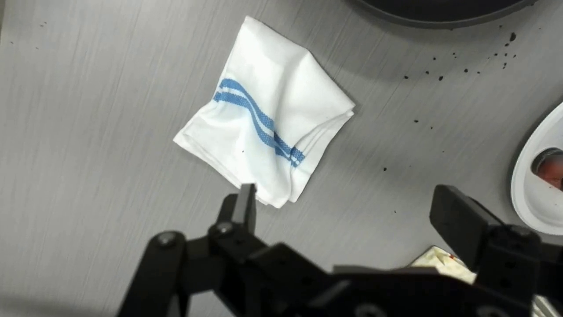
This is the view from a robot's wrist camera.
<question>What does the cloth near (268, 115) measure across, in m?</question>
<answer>0.135 m.</answer>
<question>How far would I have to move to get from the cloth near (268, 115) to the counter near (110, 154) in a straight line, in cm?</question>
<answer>18.9 cm.</answer>
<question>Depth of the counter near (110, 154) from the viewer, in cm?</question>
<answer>36.4 cm.</answer>
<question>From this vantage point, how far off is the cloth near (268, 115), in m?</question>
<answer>0.321 m.</answer>
